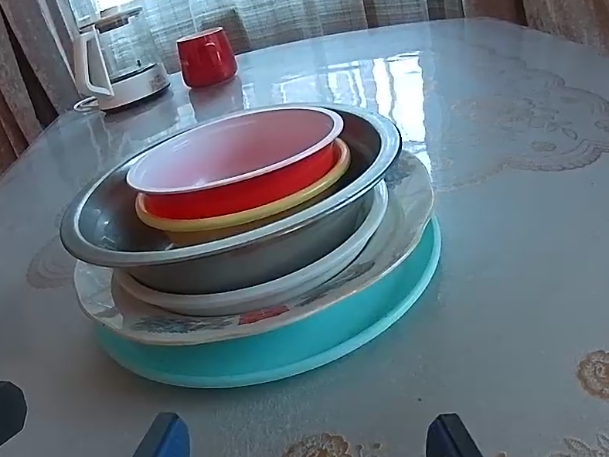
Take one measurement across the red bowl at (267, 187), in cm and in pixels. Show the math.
Actual size ≈ 9.1 cm
Edge pixels: (153, 214), (336, 162)
Size in pixels = √((336 - 153)² + (214 - 162)²) = 190 px
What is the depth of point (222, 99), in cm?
61.2
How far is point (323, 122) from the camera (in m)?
0.24
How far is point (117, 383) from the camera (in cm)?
22.5
